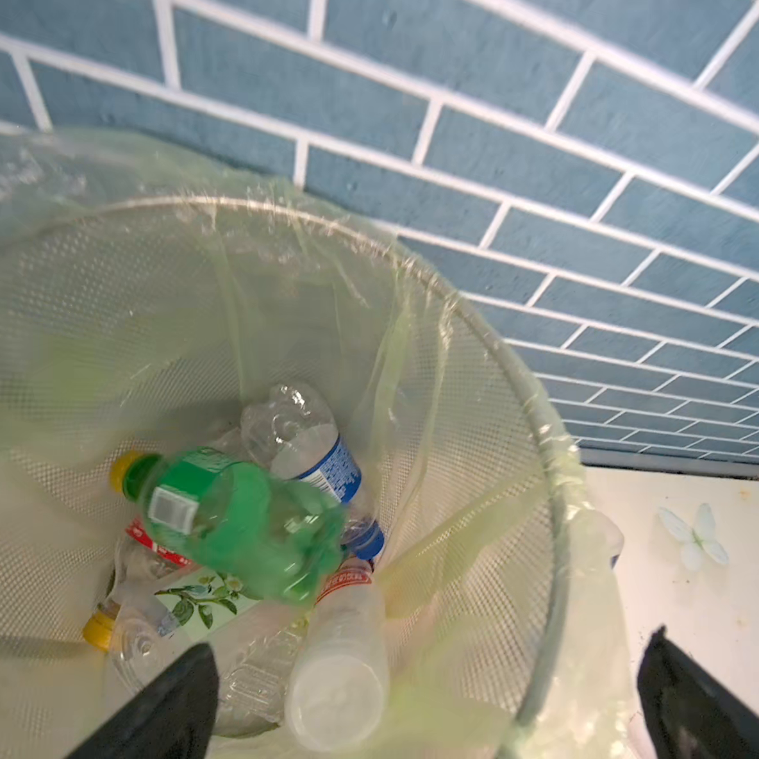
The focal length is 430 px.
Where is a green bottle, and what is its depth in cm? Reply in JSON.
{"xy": [233, 516], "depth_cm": 25.3}
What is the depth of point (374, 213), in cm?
27.7
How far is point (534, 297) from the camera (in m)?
0.354
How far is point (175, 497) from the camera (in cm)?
24.9
